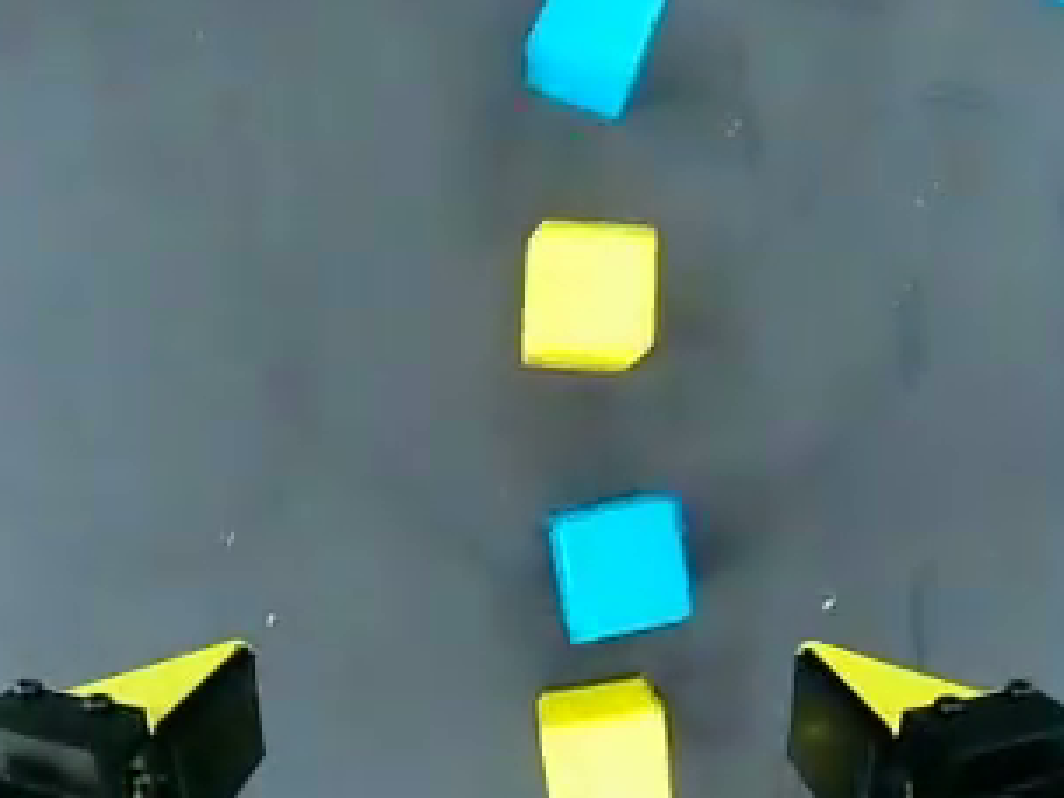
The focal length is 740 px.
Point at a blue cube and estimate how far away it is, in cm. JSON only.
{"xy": [617, 551], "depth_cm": 17.5}
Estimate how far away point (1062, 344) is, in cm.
21.4
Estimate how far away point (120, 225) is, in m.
0.206
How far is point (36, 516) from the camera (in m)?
0.199
